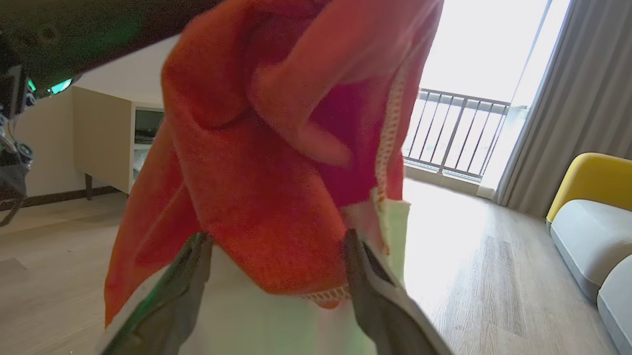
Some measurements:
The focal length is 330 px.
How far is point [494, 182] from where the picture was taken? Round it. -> It's about 133 inches away.
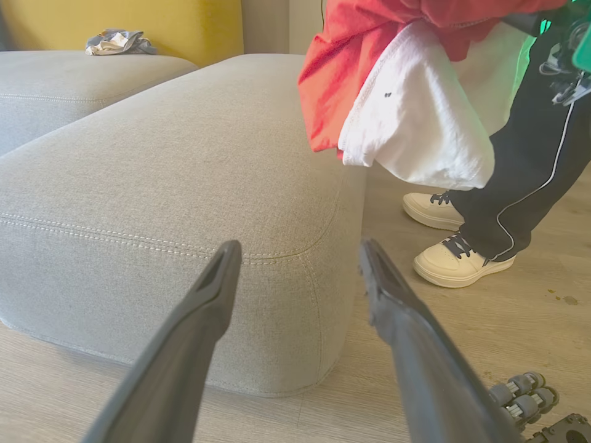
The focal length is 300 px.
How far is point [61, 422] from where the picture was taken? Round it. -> It's about 19 inches away.
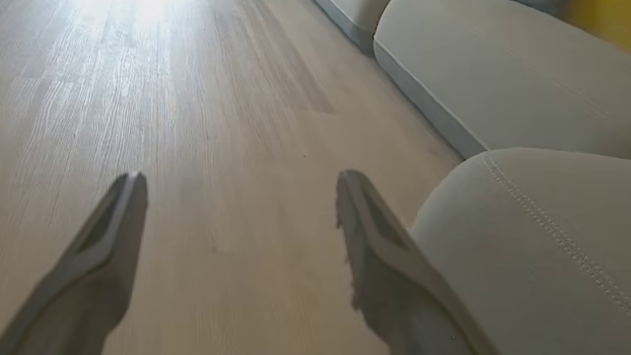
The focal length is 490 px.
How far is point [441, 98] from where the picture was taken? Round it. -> It's about 56 inches away.
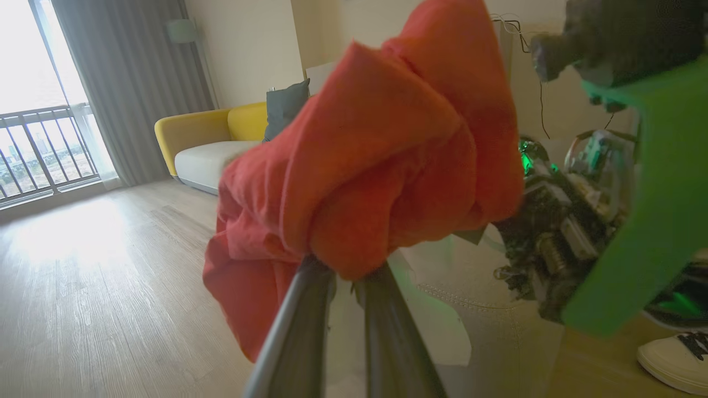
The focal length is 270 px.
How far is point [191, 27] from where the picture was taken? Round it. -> It's about 121 inches away.
